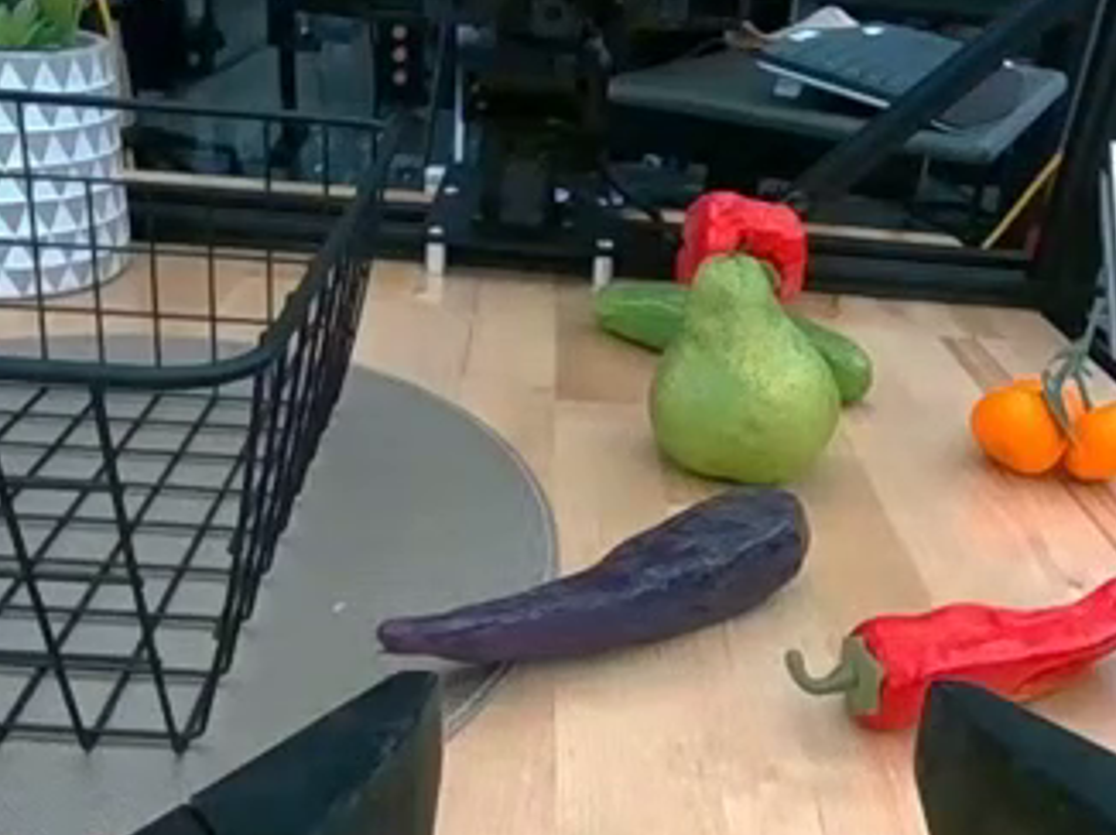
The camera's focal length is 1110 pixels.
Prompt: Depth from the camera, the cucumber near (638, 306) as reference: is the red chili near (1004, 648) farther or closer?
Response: closer

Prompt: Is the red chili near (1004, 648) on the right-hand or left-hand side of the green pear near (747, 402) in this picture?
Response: right

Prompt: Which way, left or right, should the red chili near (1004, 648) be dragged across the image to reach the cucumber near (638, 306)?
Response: left

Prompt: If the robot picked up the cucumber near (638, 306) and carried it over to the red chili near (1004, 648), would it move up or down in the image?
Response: down

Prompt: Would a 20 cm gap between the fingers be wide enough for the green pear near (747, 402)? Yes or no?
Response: yes

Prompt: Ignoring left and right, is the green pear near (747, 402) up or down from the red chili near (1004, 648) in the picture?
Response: up

